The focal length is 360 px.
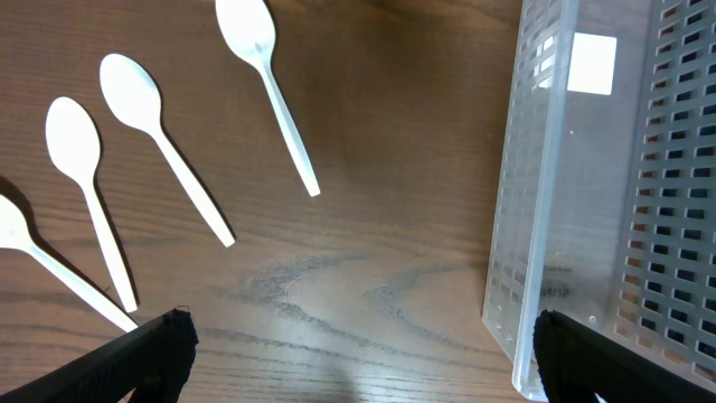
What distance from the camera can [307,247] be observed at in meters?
0.281

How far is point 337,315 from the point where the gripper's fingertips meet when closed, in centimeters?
19.7

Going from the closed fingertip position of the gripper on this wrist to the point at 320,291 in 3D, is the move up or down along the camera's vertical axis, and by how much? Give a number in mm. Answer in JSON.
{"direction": "down", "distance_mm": 36}

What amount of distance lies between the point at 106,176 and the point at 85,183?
0.016 metres

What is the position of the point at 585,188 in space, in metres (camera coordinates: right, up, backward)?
(0.177, 0.011, -0.284)

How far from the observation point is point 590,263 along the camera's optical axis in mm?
287

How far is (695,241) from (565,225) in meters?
0.077

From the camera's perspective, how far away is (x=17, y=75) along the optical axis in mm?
268

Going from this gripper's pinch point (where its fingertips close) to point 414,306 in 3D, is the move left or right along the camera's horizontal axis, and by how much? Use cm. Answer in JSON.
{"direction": "right", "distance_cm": 4.3}

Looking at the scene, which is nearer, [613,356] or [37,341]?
[613,356]

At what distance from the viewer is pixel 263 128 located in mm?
276

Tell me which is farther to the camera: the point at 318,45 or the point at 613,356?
the point at 318,45

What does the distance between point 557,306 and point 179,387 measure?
286mm

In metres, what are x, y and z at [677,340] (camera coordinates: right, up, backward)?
(0.206, -0.090, -0.233)

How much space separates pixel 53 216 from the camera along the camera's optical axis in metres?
0.272

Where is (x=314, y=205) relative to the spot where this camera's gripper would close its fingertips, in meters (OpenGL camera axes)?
(-0.034, 0.031, -0.185)

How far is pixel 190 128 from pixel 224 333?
0.159m

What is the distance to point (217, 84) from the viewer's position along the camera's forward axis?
0.897 ft

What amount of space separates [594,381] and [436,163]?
0.220 metres

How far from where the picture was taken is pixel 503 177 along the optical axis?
275 mm

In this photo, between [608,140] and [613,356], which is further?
[608,140]

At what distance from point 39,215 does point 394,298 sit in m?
0.277

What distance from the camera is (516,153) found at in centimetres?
25.4

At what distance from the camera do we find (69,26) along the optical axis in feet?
0.879

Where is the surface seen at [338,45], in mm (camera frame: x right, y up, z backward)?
(-17, 119, -276)
